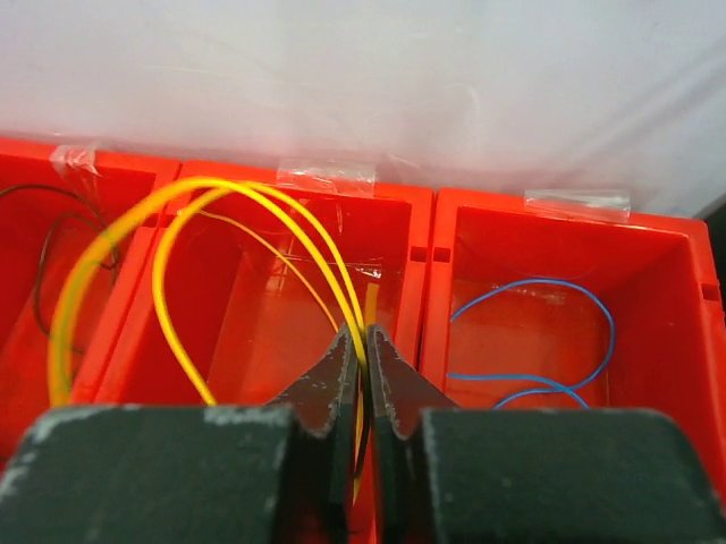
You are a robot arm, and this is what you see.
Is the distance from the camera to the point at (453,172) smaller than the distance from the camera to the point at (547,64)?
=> nope
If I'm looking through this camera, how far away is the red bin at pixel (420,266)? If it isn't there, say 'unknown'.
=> Maybe 18.7 centimeters.
